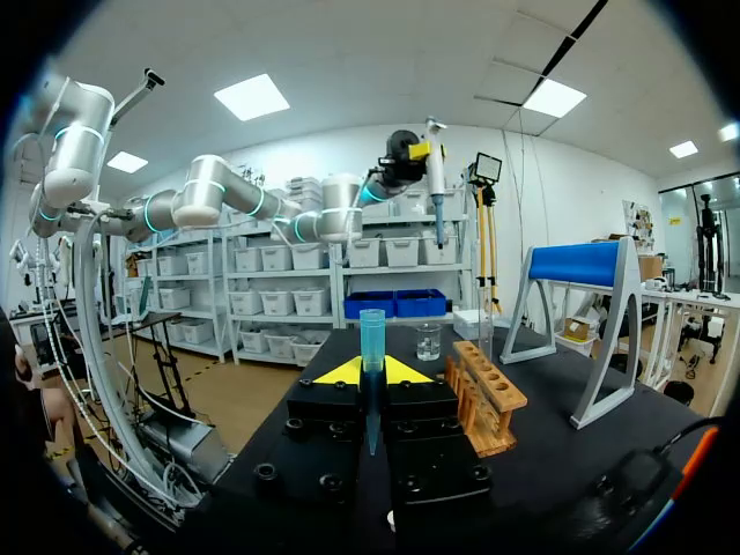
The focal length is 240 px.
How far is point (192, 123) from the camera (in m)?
1.79
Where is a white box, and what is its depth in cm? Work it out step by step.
Pixel: (401, 249)
Opposite edges: (386, 252), (417, 252)
Size in the image = 417 - 386 = 31 px
Real size ≈ 25.1 cm
Distance = focal length * real size / size in the image = 240 * 25.1 / 31 = 194.3 cm
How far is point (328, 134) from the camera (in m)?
2.57
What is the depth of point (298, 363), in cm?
198.8
